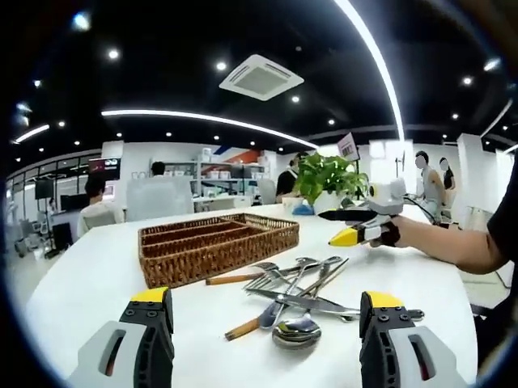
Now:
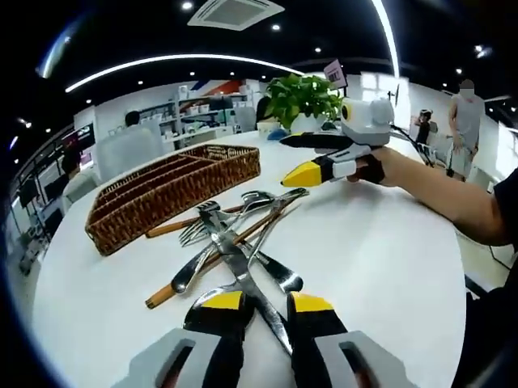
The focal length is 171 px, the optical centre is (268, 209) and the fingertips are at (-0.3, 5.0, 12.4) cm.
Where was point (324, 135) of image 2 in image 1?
[353, 210]
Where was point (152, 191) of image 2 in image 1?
[216, 245]
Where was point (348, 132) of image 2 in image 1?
[373, 206]
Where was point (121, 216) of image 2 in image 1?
[184, 259]
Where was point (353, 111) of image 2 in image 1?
[378, 190]
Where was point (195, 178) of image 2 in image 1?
[253, 241]
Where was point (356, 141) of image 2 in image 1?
[380, 212]
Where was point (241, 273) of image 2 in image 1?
[315, 308]
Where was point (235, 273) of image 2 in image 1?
[308, 309]
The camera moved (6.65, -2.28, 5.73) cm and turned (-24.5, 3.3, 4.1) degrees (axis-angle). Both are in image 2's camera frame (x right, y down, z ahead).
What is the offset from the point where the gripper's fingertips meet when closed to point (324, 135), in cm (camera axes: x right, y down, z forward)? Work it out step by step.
Match in image 1: (353, 210)
Lens distortion: too large to triangulate
Estimated depth ≈ 26.6 cm
Right of the camera ≈ 9.8 cm
Down from the camera ≈ -12.9 cm
From the fingertips = (right, down, depth) - fingertips = (9.8, -12.9, 26.6) - (-0.3, 5.0, 12.4) = (10.1, -17.9, 14.2) cm
Between the fingers? no
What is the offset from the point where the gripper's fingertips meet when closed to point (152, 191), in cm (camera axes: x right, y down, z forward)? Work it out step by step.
Match in image 1: (216, 245)
Lens distortion: too large to triangulate
Estimated depth ≈ 19.7 cm
Right of the camera ≈ -16.0 cm
Down from the camera ≈ -2.6 cm
From the fingertips = (right, down, depth) - fingertips = (-16.0, -2.6, 19.7) - (-0.3, 5.0, 12.4) = (-15.7, -7.6, 7.3) cm
Between the fingers? no
